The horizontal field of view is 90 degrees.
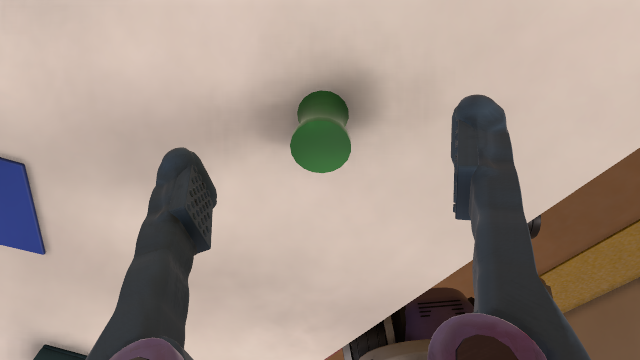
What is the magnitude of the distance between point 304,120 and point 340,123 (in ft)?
0.06

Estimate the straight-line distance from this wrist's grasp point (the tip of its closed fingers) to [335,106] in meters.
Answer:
0.04

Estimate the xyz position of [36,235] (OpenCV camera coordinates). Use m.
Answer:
(-0.209, 0.041, 0.238)

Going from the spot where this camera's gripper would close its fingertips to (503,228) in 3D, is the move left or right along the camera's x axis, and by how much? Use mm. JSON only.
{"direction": "right", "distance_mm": 40}

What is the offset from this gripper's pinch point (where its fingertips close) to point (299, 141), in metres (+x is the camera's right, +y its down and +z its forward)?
(-0.010, -0.006, 0.010)

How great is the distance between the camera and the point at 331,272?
0.26 metres

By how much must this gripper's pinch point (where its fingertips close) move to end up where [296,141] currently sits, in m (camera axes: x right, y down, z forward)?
(-0.012, -0.006, 0.010)

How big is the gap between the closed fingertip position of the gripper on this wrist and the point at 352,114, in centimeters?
4.8

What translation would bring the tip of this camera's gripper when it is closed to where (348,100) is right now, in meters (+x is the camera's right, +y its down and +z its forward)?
(0.014, -0.030, 0.034)

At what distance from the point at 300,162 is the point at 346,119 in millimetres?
39

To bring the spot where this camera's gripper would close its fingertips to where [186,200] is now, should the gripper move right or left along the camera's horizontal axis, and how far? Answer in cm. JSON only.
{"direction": "left", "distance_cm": 4.6}

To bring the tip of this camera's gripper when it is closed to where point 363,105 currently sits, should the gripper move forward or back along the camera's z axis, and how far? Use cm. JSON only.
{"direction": "forward", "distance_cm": 3.5}

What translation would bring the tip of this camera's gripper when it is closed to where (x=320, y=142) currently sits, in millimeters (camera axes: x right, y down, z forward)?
(-1, -5, 10)

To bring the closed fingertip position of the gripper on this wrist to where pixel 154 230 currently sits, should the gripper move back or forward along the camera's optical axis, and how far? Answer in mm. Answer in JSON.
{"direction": "back", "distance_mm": 34}

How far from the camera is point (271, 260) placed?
0.25m

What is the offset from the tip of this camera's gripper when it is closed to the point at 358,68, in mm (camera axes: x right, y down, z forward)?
(18, -43, 23)

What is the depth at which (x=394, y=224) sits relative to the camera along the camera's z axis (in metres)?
0.22

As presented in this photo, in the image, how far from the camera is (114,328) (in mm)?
74

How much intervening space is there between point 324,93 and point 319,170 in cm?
4.1

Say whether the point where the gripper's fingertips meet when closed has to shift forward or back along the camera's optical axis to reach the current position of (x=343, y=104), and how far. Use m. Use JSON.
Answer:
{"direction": "forward", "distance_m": 0.033}
